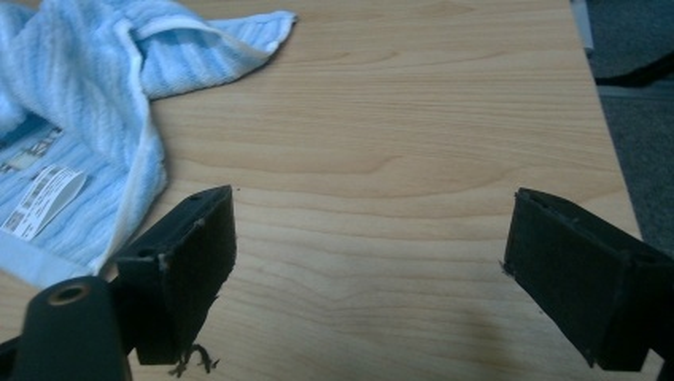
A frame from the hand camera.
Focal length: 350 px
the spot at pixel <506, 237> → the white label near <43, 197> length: 23.7 cm
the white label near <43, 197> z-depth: 19.2 cm
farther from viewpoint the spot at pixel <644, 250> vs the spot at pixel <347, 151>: the spot at pixel <347, 151>
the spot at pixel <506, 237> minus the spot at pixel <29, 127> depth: -11.0 cm
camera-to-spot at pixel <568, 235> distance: 7.3 cm
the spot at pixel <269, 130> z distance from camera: 19.8 cm
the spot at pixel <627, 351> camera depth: 6.4 cm
